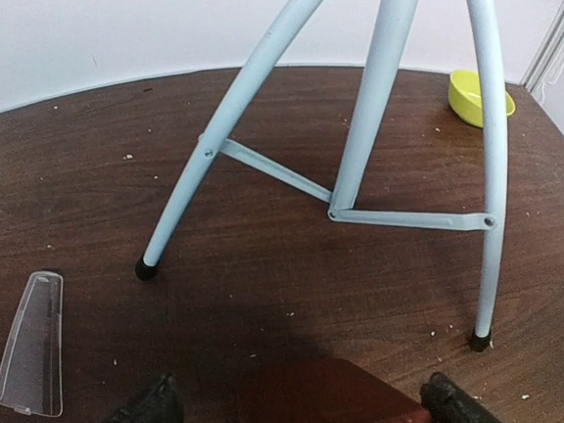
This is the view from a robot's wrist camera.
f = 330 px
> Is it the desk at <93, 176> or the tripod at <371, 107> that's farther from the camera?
the desk
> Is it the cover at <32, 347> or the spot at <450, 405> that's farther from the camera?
the cover at <32, 347>
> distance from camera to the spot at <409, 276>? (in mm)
296 mm
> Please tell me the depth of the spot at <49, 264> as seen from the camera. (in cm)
28.4 cm
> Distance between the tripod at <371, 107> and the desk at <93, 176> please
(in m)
0.323 m
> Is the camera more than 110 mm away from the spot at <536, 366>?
yes
